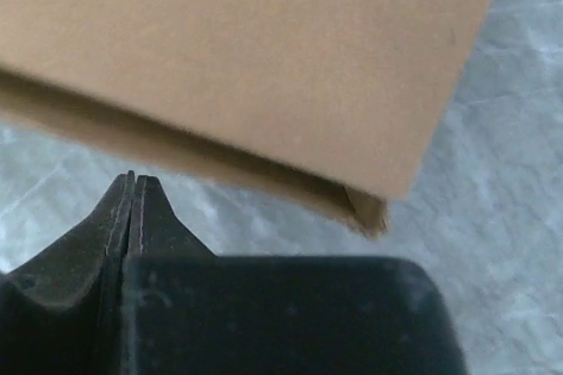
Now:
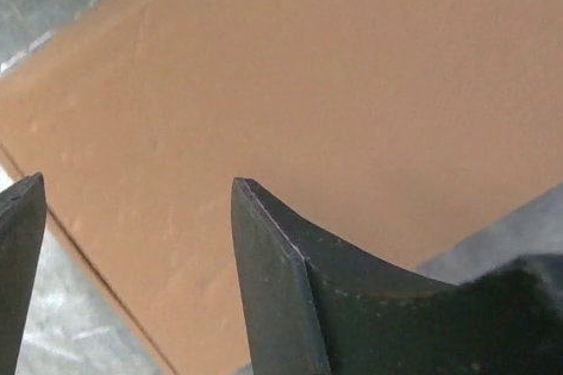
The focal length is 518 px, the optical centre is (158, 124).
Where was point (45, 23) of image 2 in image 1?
out of view
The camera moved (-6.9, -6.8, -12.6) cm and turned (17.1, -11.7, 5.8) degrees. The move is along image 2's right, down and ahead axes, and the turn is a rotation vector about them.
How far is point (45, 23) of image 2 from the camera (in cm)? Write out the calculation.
In image 1: out of view, so can't triangulate
Depth: about 37.7 cm
